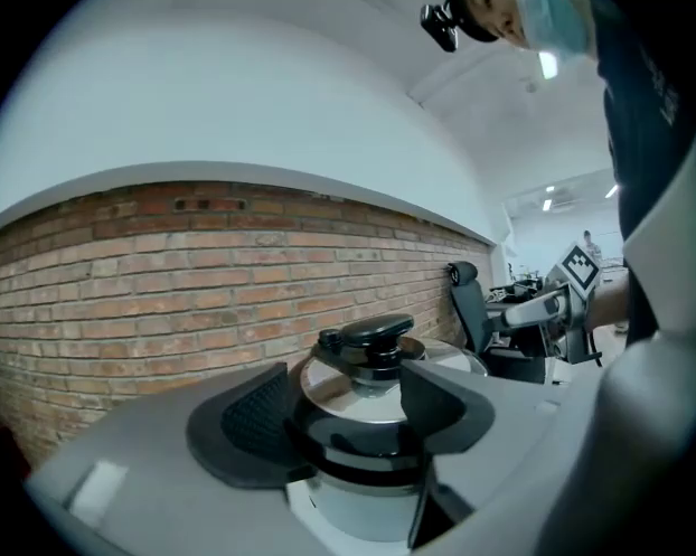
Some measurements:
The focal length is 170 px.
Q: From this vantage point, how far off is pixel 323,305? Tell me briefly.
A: Its depth is about 23.3 in.
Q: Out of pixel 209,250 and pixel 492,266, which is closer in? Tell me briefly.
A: Pixel 209,250, by the look of it.
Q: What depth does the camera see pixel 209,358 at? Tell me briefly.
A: About 14.6 in from the camera.
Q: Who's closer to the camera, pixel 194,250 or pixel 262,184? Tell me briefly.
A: Should be pixel 194,250.
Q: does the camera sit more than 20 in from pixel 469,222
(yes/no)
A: yes
